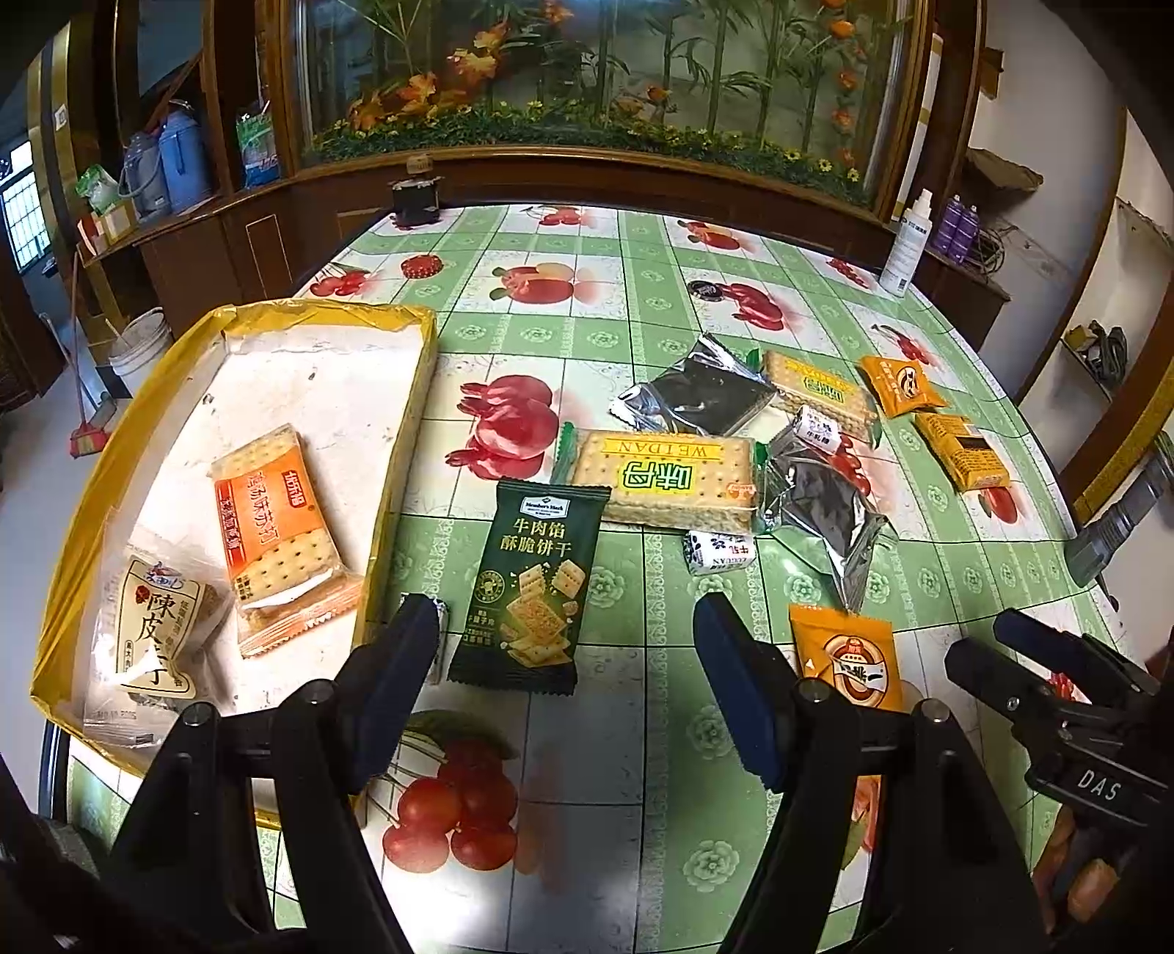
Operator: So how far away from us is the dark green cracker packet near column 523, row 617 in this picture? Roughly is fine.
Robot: 17 centimetres or so.
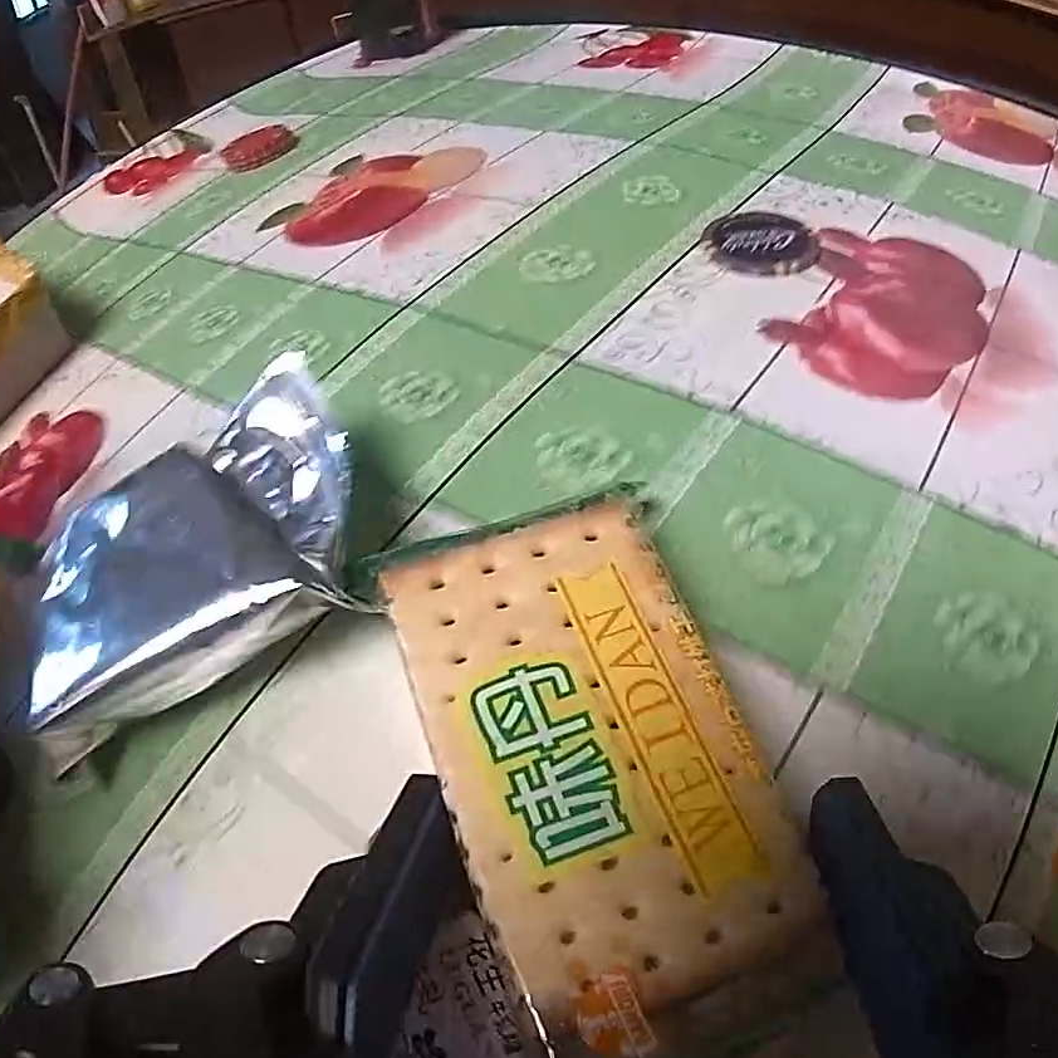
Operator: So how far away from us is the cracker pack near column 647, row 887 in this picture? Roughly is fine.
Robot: 10 centimetres or so.
